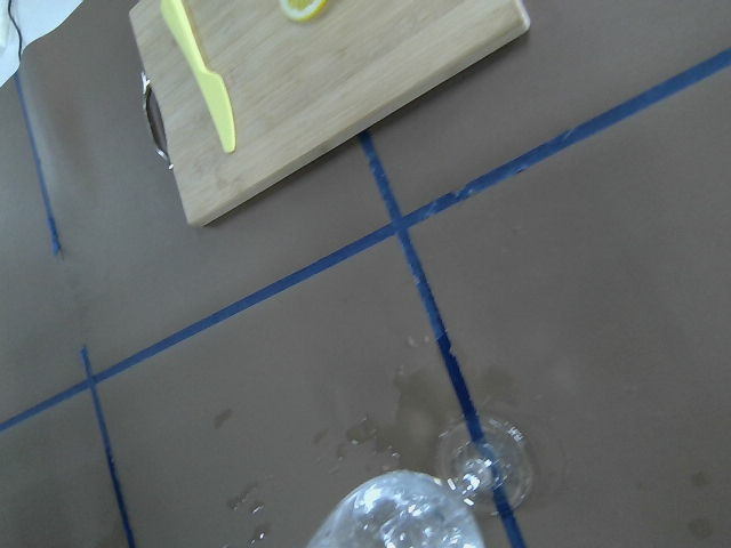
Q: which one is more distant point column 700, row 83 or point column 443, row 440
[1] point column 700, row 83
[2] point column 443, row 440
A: 2
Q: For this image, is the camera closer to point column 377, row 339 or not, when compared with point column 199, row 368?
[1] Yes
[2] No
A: 1
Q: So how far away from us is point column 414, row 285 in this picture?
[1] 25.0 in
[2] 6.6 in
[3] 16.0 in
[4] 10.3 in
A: 3
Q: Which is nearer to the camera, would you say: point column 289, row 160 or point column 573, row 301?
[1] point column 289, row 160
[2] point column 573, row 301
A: 2
